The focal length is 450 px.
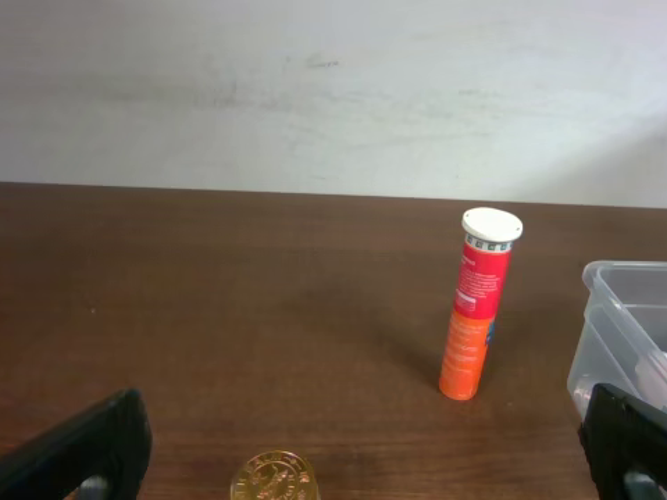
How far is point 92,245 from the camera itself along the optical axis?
0.505 metres

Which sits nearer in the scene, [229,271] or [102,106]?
[229,271]

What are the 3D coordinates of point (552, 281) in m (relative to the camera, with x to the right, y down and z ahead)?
(0.225, 0.032, 0.446)

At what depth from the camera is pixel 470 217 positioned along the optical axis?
25.7cm

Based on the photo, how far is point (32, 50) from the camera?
56.8cm

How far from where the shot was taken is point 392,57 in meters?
0.541

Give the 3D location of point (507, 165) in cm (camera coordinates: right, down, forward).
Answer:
(23.7, -11.4, 59.5)

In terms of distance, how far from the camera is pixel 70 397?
321mm

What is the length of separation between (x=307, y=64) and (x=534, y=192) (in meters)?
0.349

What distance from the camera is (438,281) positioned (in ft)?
1.463

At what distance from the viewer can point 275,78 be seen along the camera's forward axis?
22.14 inches

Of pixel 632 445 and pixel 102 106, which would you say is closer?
pixel 632 445

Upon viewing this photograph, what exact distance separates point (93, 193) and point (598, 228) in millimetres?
660

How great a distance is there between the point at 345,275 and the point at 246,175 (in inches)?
9.86

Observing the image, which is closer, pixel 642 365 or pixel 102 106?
pixel 642 365

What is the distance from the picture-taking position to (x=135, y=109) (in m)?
0.593

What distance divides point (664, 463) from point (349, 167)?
1.854 ft

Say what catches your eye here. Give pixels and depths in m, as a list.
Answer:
- tube [477, 304]: 0.270 m
- pale wall [370, 84]: 0.558 m
- jar [273, 478]: 0.210 m
